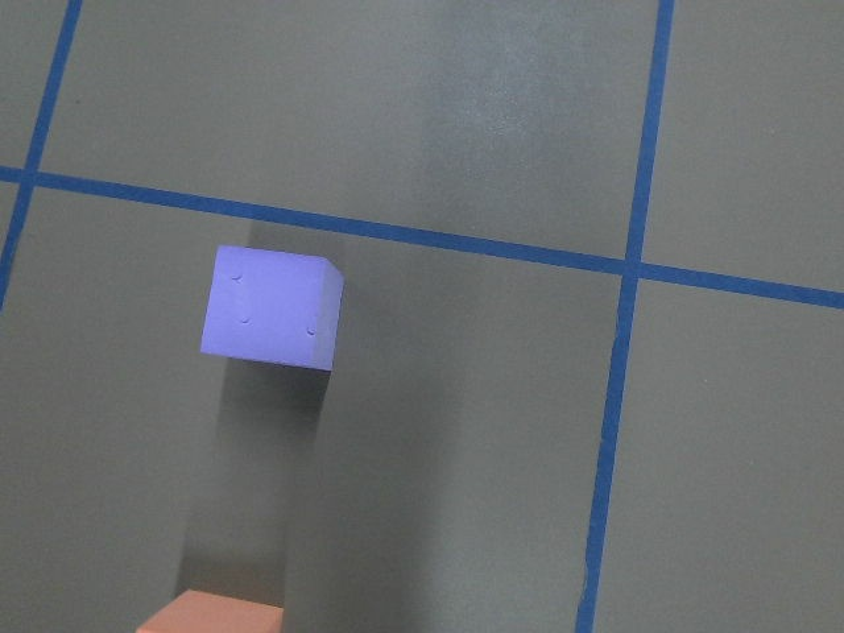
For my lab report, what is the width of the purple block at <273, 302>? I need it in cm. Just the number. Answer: 7.5
